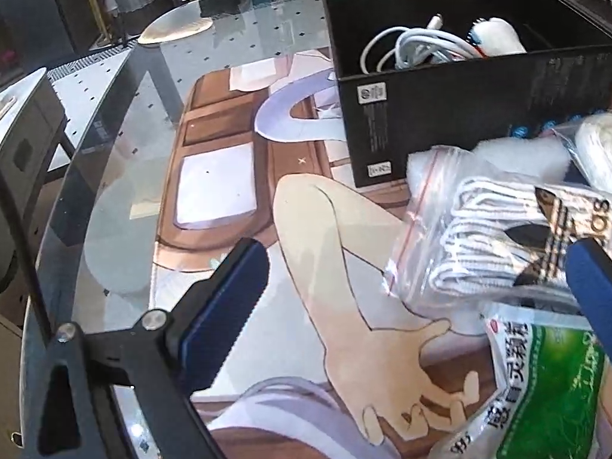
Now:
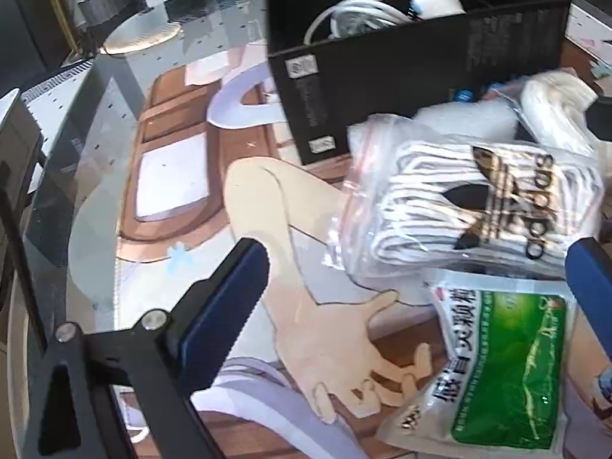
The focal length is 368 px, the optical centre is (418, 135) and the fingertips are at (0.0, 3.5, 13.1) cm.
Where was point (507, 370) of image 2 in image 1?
[551, 400]
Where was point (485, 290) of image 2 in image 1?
[536, 324]
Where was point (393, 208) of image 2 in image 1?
[454, 241]
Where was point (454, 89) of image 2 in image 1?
[512, 125]
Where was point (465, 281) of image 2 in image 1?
[518, 315]
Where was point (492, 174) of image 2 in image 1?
[553, 215]
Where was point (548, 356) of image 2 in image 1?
[588, 388]
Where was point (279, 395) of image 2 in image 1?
[326, 416]
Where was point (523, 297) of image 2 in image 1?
[570, 332]
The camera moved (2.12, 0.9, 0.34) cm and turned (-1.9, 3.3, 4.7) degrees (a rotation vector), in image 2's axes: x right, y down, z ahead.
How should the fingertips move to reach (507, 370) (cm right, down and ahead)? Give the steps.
In image 1: (551, 400)
Lens distortion: too large to triangulate
Estimated depth ~ 11.1 cm
Right of the camera ~ 3.3 cm
Down from the camera ~ 8.5 cm
From the fingertips = (right, down, depth) - fingertips = (3.3, 8.5, 11.1) - (0.0, 3.5, 13.1) = (3.3, 5.0, -2.0) cm
Would closing now pinch that exact spot? no
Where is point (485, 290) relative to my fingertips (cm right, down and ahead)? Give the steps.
In image 1: (536, 324)
Lens distortion: too large to triangulate
Estimated depth ~ 13.7 cm
Right of the camera ~ 2.7 cm
Down from the camera ~ 6.2 cm
From the fingertips = (right, down, depth) - fingertips = (2.7, 6.2, 13.7) - (0.0, 3.5, 13.1) = (2.7, 2.7, 0.6) cm
Would closing now pinch that exact spot? no
